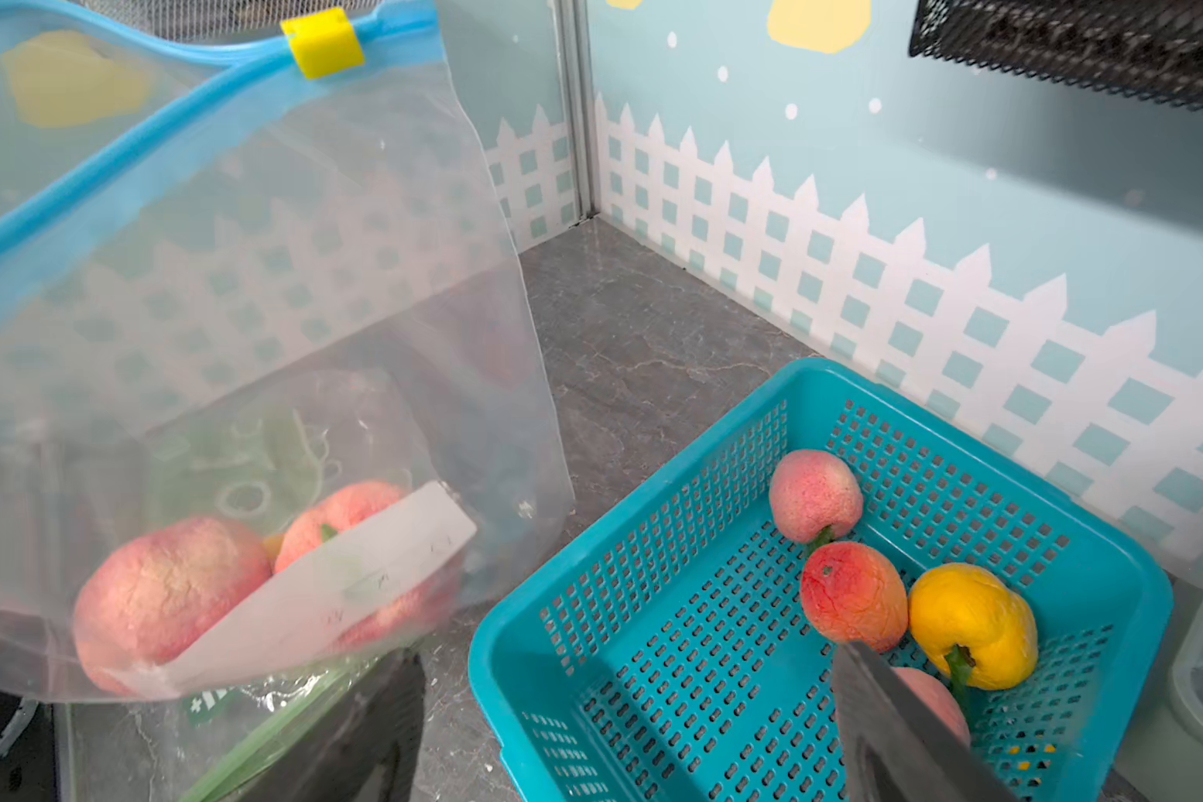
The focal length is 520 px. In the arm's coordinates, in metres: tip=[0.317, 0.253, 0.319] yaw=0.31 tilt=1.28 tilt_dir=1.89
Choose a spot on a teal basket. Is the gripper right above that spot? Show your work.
Teal basket: pixel (652, 659)
Going straight down, the gripper lands: below the image
Gap right in the image ≈ 0.012 m
Gap up in the image ≈ 0.125 m
Image right, in the arm's axes = (cos(yaw), sin(yaw)) = (cos(0.31), sin(0.31)) = (0.952, 0.305)
Image up, in the arm's axes = (-sin(yaw), cos(yaw)) = (-0.305, 0.952)
Move = gap right · image right + gap up · image up = 0.012 · (0.952, 0.305) + 0.125 · (-0.305, 0.952) = (-0.027, 0.123) m
Target = tip + move = (0.317, 0.253) + (-0.027, 0.123) = (0.290, 0.376) m
Length of the move = √((-0.027)² + 0.123²) = 0.126 m
Lined up (within 0.02 m)? 0.126 ≥ 0.02, so no
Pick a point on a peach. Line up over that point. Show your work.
Peach: pixel (854, 598)
Going straight down, the gripper lands: below the image
Gap right in the image ≈ 0.148 m
Gap up in the image ≈ 0.138 m
Image right, in the arm's axes = (cos(yaw), sin(yaw)) = (cos(0.31), sin(0.31)) = (0.952, 0.305)
Image up, in the arm's axes = (-sin(yaw), cos(yaw)) = (-0.305, 0.952)
Move = gap right · image right + gap up · image up = 0.148 · (0.952, 0.305) + 0.138 · (-0.305, 0.952) = (0.099, 0.177) m
Target = tip + move = (0.317, 0.253) + (0.099, 0.177) = (0.416, 0.430) m
Length of the move = √(0.099² + 0.177²) = 0.203 m
Lined up to begin with (within 0.02 m)? 0.203 ≥ 0.02, so no
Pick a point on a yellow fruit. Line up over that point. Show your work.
Yellow fruit: pixel (968, 611)
Going straight down, the gripper lands: below the image
Gap right in the image ≈ 0.220 m
Gap up in the image ≈ 0.128 m
Image right, in the arm's axes = (cos(yaw), sin(yaw)) = (cos(0.31), sin(0.31)) = (0.952, 0.305)
Image up, in the arm's axes = (-sin(yaw), cos(yaw)) = (-0.305, 0.952)
Move = gap right · image right + gap up · image up = 0.220 · (0.952, 0.305) + 0.128 · (-0.305, 0.952) = (0.170, 0.189) m
Target = tip + move = (0.317, 0.253) + (0.170, 0.189) = (0.487, 0.442) m
Length of the move = √(0.170² + 0.189²) = 0.254 m
Lined up to begin with (within 0.02 m)? 0.254 ≥ 0.02, so no
